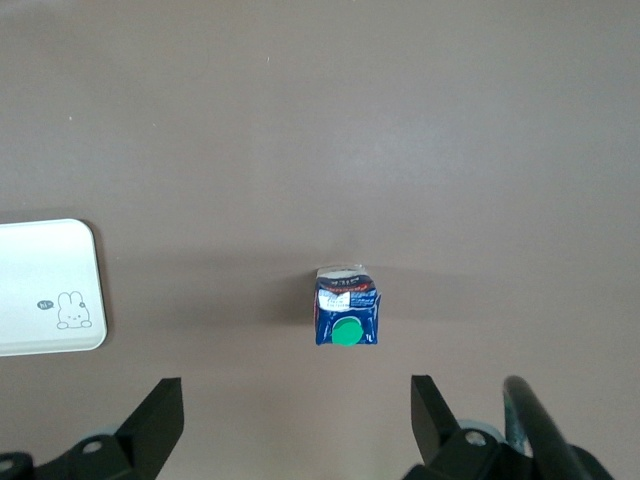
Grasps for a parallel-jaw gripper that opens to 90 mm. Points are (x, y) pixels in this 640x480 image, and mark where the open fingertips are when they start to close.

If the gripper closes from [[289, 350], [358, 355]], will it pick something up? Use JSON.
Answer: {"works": false, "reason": "misses"}

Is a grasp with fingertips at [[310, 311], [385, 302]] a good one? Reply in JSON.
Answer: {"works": true}

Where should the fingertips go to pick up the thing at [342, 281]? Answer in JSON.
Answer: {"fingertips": [[309, 311], [385, 311]]}

